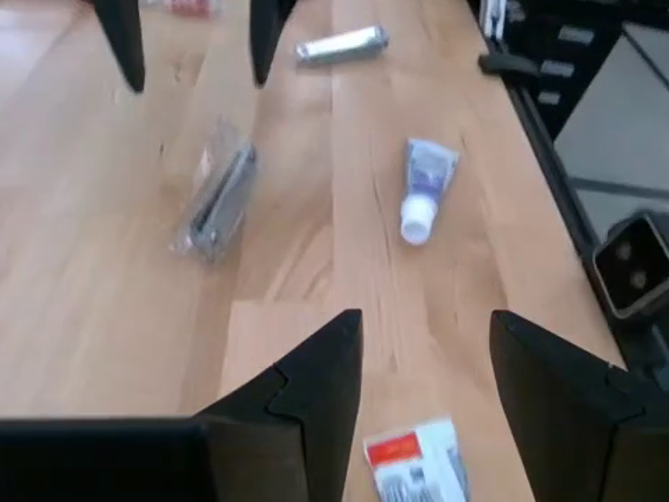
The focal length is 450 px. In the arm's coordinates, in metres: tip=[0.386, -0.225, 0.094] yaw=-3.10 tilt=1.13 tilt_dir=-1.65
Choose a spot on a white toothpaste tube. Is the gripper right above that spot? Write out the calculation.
White toothpaste tube: pixel (414, 458)
Where the gripper would land: (357, 464)
Offset right in the image ≈ 0.021 m
Offset up in the image ≈ 0.001 m
Image right, in the arm's axes = (cos(yaw), sin(yaw)) = (cos(-3.10), sin(-3.10)) = (-0.999, -0.042)
Image up, in the arm's axes = (-sin(yaw), cos(yaw)) = (0.042, -0.999)
Move = offset right × image right + offset up × image up = 0.021 × (-0.999, -0.042) + 0.001 × (0.042, -0.999) = (-0.021, -0.002) m
Target = tip + move = (0.386, -0.225) + (-0.021, -0.002) = (0.365, -0.227) m
Length of the move = √((-0.021)² + (-0.002)²) = 0.021 m
Lined up (within 0.02 m)? 0.021 ≥ 0.02, so no
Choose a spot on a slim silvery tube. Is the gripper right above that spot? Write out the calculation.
Slim silvery tube: pixel (358, 43)
Where the gripper would land: (357, 464)
Offset right in the image ≈ -0.021 m
Offset up in the image ≈ 0.305 m
Image right, in the arm's axes = (cos(yaw), sin(yaw)) = (cos(-3.10), sin(-3.10)) = (-0.999, -0.042)
Image up, in the arm's axes = (-sin(yaw), cos(yaw)) = (0.042, -0.999)
Move = offset right × image right + offset up × image up = -0.021 × (-0.999, -0.042) + 0.305 × (0.042, -0.999) = (0.034, -0.304) m
Target = tip + move = (0.386, -0.225) + (0.034, -0.304) = (0.420, -0.529) m
Length of the move = √(0.034² + (-0.304)²) = 0.306 m
Lined up (within 0.02 m)? 0.306 ≥ 0.02, so no
